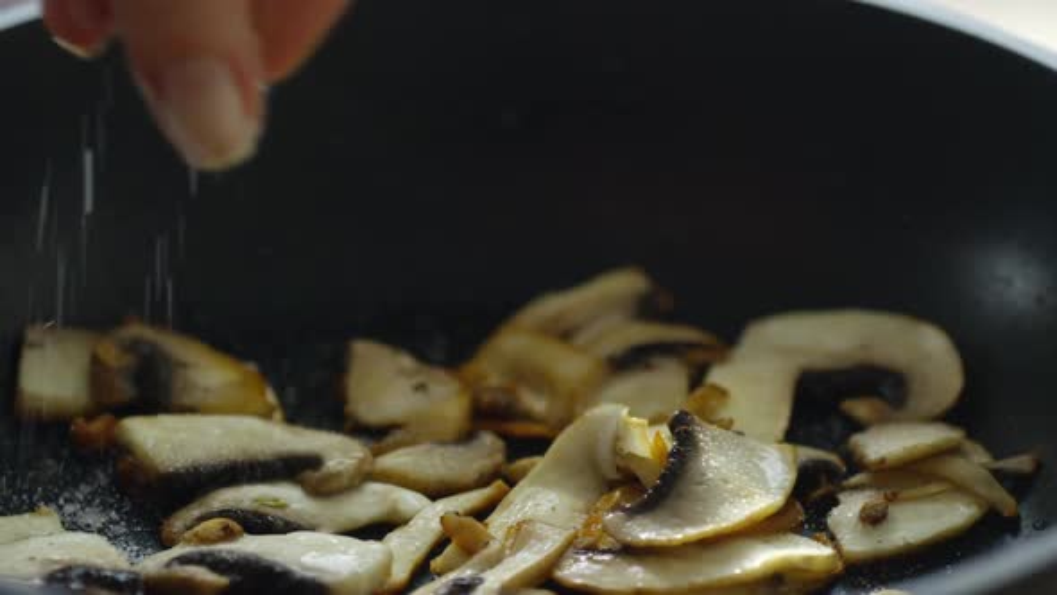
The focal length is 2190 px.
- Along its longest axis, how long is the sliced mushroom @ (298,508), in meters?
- Maybe 0.04 meters.
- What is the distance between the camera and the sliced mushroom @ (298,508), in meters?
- That's 0.35 meters.
